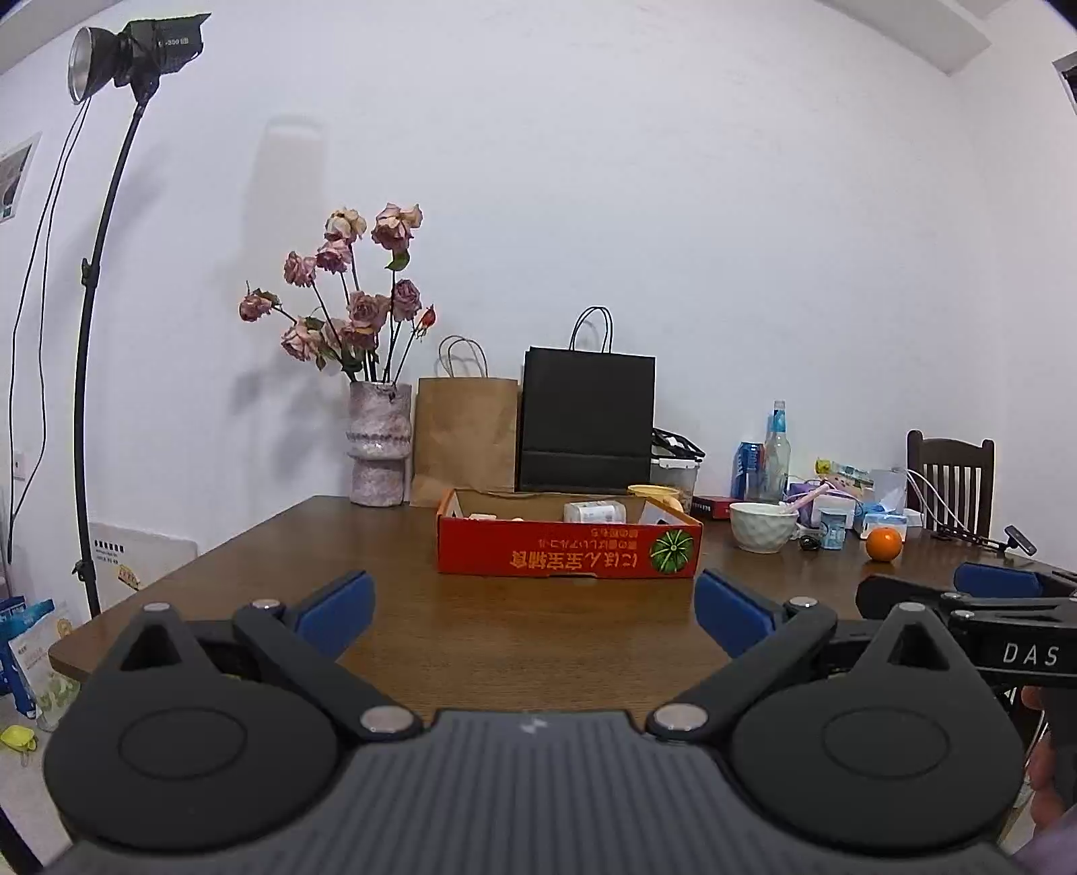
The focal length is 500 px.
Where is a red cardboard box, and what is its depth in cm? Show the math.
Location: (659, 545)
Endpoints: (437, 531), (700, 540)
Span in pixels = sqrt((700 - 437)^2 + (540 - 531)^2) = 263 px
Actual span: about 32.3 cm
Depth = focal length * actual span / span in pixels = 500 * 32.3 / 263 = 61.4 cm
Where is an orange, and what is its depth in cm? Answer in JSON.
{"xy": [884, 542], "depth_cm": 66.1}
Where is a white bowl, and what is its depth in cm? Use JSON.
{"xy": [760, 527], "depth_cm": 72.3}
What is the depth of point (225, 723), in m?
0.050
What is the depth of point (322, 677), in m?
0.067
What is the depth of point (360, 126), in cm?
97.4
